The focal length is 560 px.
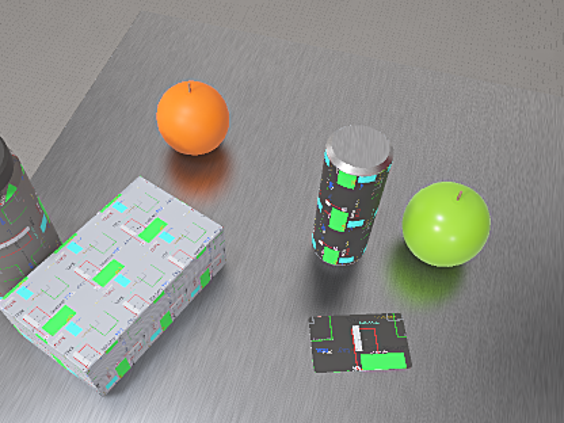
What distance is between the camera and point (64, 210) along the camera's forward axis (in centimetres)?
55.9

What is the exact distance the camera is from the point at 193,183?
1.929 feet

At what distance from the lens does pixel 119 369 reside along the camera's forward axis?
444 mm

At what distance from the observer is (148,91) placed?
670 mm

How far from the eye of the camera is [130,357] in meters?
0.45

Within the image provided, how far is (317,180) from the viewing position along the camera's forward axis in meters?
0.60

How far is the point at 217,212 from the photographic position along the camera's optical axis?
0.57 metres

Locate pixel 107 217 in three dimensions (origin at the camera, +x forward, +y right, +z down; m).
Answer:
(0.486, -0.151, 0.007)

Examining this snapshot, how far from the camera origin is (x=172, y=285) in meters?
0.45

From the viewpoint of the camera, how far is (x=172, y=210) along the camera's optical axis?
49.3 centimetres
